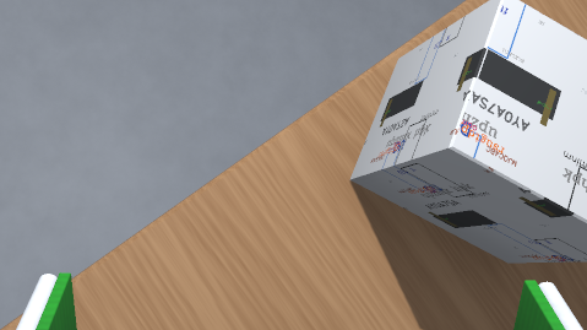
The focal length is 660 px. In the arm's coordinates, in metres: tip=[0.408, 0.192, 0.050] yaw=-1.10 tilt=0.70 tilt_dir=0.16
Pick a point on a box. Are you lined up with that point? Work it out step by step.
Box: at (515, 139)
Where the gripper would land if lowered straight down: (177, 296)
Gap right in the image ≈ 0.098 m
Gap up in the image ≈ 0.054 m
Image right, in the arm's axes = (cos(yaw), sin(yaw)) = (cos(-1.10), sin(-1.10)) = (0.454, -0.891)
Image up, in the arm's axes = (-sin(yaw), cos(yaw)) = (0.891, 0.454)
Move = gap right × image right + gap up × image up = 0.098 × (0.454, -0.891) + 0.054 × (0.891, 0.454) = (0.093, -0.063) m
Goal = tip + move = (0.408, 0.192) + (0.093, -0.063) = (0.501, 0.129) m
Distance to move = √(0.093² + (-0.063)²) = 0.112 m
Lined up (within 0.02 m)? 0.112 ≥ 0.02, so no
